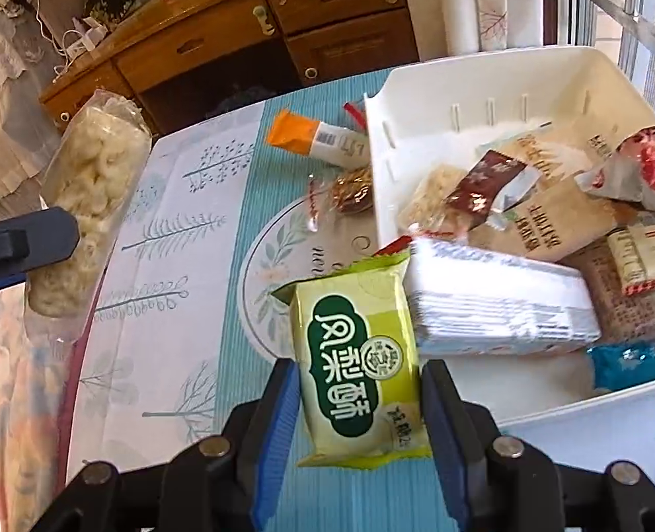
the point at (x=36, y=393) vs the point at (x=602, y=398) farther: The point at (x=36, y=393)
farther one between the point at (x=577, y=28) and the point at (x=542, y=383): The point at (x=577, y=28)
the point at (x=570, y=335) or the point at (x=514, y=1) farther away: The point at (x=514, y=1)
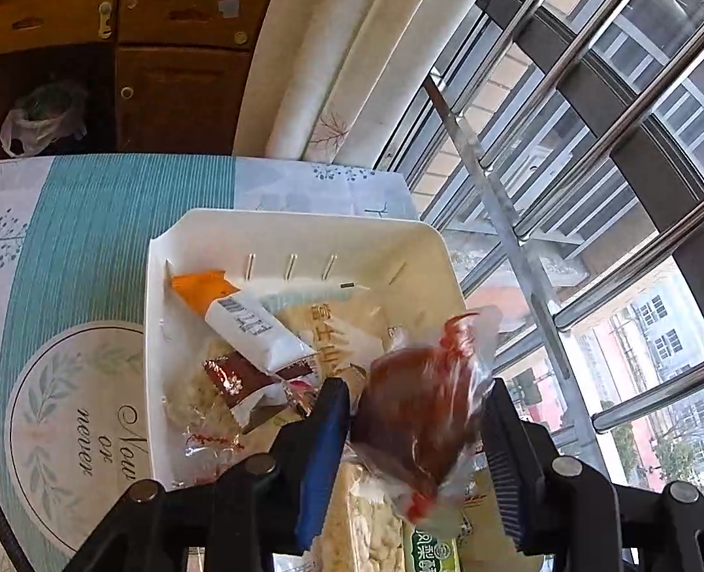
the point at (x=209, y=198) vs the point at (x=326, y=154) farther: The point at (x=326, y=154)
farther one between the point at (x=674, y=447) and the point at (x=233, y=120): The point at (x=233, y=120)
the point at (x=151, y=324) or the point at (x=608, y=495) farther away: The point at (x=151, y=324)
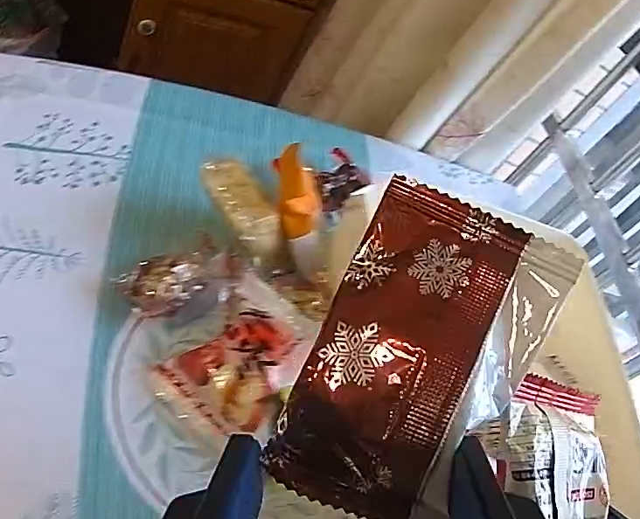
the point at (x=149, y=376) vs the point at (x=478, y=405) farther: The point at (x=149, y=376)
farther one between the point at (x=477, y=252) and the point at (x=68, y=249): The point at (x=68, y=249)
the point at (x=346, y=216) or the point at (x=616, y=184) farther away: The point at (x=616, y=184)
